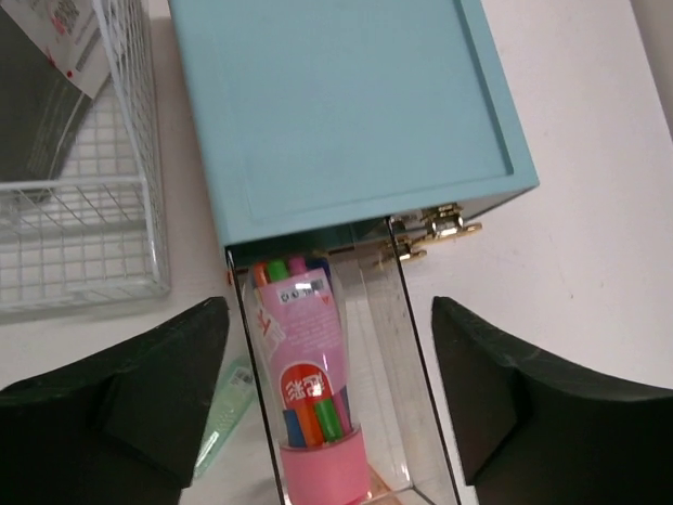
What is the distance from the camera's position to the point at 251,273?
8.10 inches

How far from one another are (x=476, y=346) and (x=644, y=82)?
1.682 feet

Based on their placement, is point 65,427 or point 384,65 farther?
point 384,65

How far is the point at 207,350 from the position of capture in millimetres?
129

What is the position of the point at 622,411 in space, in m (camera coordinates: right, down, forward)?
(0.032, 0.018, 0.046)

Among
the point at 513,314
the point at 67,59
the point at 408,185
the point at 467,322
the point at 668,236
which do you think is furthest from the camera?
the point at 668,236

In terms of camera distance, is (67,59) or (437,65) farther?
(67,59)

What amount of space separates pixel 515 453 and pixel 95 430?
0.242ft

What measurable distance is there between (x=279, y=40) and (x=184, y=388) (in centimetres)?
16.4

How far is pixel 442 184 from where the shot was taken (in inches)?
8.10

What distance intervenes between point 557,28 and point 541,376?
491mm

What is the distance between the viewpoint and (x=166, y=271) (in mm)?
299

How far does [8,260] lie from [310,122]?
0.238 meters

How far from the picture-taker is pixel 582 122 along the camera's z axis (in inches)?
16.71

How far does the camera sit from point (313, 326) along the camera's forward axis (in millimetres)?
199

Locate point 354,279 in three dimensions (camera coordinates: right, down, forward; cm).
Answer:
(1.5, 2.1, 33.9)

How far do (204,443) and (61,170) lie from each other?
21.8 centimetres

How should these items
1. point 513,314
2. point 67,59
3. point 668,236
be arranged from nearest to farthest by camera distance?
point 67,59, point 513,314, point 668,236

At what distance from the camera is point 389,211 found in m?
0.196

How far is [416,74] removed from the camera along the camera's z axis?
215 millimetres

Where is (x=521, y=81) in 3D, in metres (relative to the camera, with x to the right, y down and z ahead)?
(0.184, -0.169, 0.418)

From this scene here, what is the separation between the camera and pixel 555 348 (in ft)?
1.200

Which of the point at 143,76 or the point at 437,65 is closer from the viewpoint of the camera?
the point at 437,65
